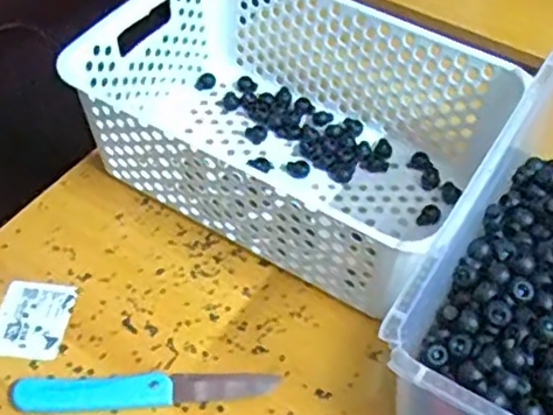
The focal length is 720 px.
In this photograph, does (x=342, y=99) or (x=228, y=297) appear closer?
(x=228, y=297)

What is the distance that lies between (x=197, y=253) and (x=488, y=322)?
228 millimetres

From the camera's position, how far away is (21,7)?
606mm

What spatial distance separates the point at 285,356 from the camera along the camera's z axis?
49.9cm

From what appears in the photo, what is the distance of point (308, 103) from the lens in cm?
65.8

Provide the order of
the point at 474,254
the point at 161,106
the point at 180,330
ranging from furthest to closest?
1. the point at 161,106
2. the point at 180,330
3. the point at 474,254

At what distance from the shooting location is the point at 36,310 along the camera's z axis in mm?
516

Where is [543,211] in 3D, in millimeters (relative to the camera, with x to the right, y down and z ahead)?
(176, 3, 470)

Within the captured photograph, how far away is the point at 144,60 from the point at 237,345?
10.12 inches

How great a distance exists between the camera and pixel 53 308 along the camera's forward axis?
1.694ft

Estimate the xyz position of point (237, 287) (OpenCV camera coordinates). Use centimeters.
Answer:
(-2.9, 5.9, 53.4)

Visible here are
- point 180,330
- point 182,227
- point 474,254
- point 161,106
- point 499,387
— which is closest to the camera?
point 499,387

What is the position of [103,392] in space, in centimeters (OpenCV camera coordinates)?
(-11.4, 12.2, 47.8)

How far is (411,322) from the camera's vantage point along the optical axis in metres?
0.434

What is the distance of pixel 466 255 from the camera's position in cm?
45.7

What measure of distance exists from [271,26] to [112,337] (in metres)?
0.305

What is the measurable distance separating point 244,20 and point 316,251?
0.259 metres

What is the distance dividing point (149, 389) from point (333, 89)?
1.016 feet

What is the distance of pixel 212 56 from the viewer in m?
0.673

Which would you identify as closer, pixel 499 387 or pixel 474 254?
pixel 499 387

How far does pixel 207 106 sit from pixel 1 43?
18.0 cm

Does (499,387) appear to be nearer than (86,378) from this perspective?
Yes

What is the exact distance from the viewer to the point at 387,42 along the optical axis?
0.581 m
